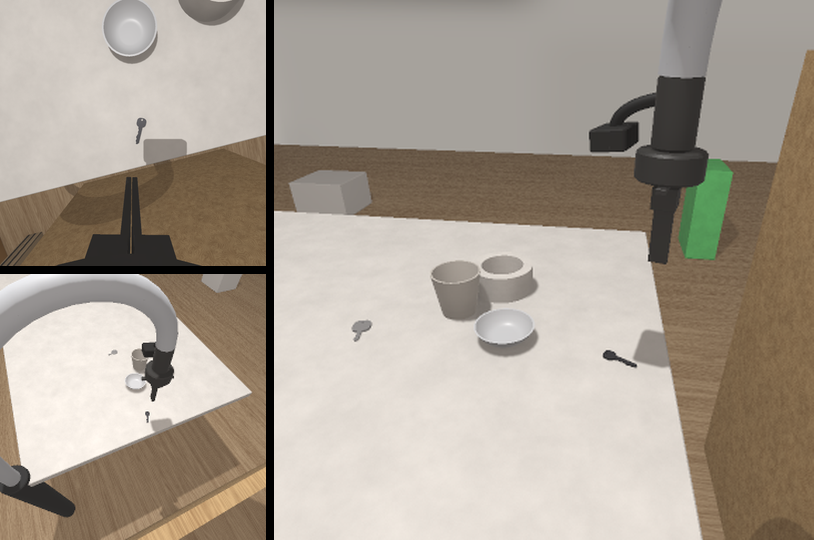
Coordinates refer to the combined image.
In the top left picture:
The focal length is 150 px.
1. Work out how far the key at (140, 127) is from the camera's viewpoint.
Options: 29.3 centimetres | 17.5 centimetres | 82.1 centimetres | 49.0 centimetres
29.3 centimetres
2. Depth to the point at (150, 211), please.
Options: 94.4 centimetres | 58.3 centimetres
58.3 centimetres
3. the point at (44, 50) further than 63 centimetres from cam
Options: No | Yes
No
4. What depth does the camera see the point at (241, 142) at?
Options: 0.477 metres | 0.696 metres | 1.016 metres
1.016 metres
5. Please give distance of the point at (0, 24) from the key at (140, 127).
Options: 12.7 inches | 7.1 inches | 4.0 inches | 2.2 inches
12.7 inches
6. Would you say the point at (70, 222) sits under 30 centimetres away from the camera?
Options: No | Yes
No
